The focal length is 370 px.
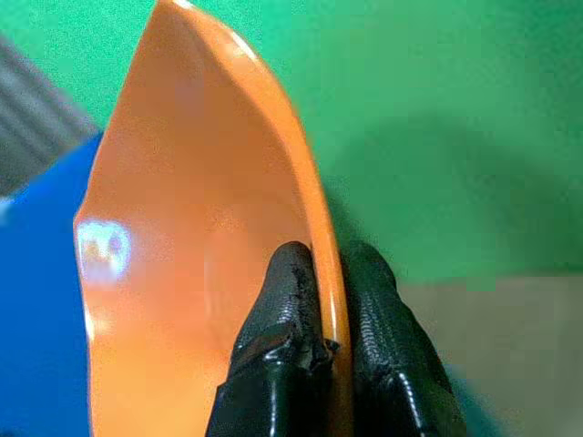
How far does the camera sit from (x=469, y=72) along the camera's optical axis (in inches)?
7.29

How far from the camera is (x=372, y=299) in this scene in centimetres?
7.0

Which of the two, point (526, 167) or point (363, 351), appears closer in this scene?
point (363, 351)

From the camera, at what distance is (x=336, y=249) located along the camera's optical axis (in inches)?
2.83

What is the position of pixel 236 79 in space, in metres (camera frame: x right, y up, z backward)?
(-0.013, 0.032, -0.088)

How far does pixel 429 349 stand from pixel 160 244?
155 millimetres

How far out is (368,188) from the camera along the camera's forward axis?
28.0cm

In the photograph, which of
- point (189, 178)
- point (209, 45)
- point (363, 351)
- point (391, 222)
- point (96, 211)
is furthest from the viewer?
point (391, 222)

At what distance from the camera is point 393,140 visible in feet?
0.78

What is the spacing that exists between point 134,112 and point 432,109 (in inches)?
6.18

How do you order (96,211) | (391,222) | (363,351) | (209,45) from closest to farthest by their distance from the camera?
(363,351) < (209,45) < (96,211) < (391,222)

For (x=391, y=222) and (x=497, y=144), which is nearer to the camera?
(x=497, y=144)

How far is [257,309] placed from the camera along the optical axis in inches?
2.76

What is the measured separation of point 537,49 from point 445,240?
0.15m

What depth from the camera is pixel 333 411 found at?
62 millimetres

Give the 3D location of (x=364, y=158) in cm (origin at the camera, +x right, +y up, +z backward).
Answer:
(5.1, 4.0, -26.0)

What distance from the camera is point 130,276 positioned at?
0.670ft

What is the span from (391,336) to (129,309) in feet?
0.58

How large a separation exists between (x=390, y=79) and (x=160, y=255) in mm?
158

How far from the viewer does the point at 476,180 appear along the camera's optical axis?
0.23m

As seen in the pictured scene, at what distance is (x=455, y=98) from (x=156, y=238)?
0.576ft

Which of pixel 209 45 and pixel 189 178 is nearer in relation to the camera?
pixel 209 45

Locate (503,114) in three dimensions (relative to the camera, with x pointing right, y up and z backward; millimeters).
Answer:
(111, 53, -193)
